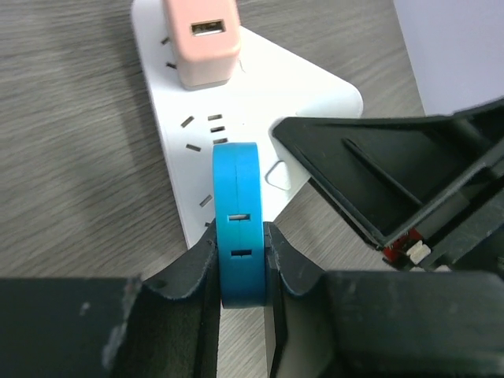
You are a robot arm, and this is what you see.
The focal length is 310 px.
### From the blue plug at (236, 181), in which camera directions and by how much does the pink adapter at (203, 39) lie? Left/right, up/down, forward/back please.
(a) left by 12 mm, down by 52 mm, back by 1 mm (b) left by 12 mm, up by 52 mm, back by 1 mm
b

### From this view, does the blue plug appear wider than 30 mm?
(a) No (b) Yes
a

